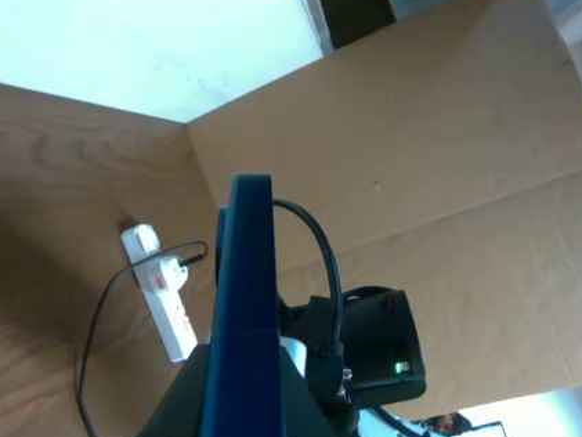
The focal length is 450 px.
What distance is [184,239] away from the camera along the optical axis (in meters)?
0.827

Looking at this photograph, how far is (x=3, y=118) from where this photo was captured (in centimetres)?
47.9

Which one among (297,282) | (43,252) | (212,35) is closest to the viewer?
(43,252)

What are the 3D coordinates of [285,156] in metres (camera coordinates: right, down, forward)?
(-0.015, -0.137, 1.004)

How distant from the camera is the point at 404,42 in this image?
0.918 metres

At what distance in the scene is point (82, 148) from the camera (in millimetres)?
610

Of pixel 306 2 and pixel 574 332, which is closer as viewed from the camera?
pixel 306 2

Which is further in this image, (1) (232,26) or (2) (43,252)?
(1) (232,26)

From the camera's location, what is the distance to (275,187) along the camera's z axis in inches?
40.12

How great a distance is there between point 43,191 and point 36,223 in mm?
47

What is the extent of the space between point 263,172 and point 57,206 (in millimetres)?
555

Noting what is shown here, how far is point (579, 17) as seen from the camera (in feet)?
7.024

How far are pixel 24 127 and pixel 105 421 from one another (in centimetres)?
35.5

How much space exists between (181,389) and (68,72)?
22.93 inches

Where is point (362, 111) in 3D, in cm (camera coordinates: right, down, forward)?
(14.7, -22.4, 95.3)

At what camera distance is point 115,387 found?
0.511m

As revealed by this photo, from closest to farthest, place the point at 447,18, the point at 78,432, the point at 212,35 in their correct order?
1. the point at 78,432
2. the point at 212,35
3. the point at 447,18

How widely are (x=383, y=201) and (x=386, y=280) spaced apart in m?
0.171

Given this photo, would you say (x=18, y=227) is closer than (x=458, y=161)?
Yes

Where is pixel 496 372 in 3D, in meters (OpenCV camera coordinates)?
(0.423, 0.319, 0.980)

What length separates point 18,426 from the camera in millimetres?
373

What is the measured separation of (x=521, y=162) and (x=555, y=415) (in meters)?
3.052

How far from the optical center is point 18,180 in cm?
47.1
